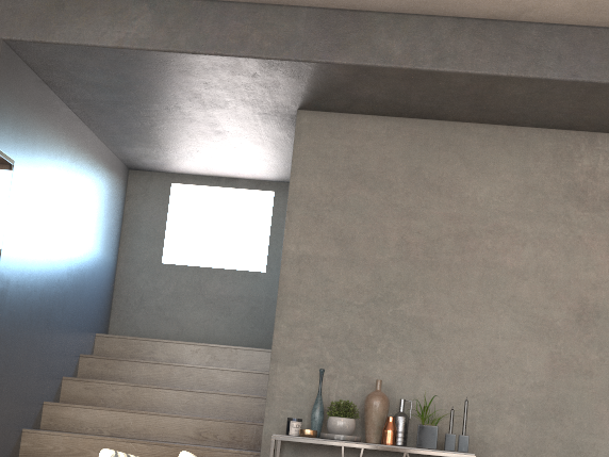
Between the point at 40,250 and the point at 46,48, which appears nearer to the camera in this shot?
the point at 46,48

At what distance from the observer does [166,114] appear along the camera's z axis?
6.12 metres

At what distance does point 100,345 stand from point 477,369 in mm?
2985

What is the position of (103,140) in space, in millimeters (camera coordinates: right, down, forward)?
(-1417, -615, 6827)

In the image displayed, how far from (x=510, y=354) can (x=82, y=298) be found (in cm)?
305

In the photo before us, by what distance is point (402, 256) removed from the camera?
18.0ft

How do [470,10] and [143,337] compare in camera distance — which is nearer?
[470,10]

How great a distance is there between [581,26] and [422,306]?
68.4 inches

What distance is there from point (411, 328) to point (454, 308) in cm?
27

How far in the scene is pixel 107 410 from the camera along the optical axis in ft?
19.6

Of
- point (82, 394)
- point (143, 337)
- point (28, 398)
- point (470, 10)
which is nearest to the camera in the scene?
point (470, 10)

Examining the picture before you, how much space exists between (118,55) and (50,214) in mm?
1266

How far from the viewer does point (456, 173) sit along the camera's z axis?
18.3 ft

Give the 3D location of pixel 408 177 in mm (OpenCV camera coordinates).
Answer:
(615, -299, 5591)

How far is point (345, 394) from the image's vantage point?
5.34m

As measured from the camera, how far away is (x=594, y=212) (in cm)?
543

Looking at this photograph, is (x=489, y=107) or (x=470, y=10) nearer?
(x=470, y=10)

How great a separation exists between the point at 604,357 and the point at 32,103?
3.60 metres

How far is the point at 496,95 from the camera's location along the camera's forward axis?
517 cm

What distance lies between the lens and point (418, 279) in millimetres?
5447

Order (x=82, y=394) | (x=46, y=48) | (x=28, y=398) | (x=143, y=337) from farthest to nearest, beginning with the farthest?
1. (x=143, y=337)
2. (x=82, y=394)
3. (x=28, y=398)
4. (x=46, y=48)

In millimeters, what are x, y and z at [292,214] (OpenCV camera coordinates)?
(-71, -78, 5608)

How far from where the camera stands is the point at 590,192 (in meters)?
5.47
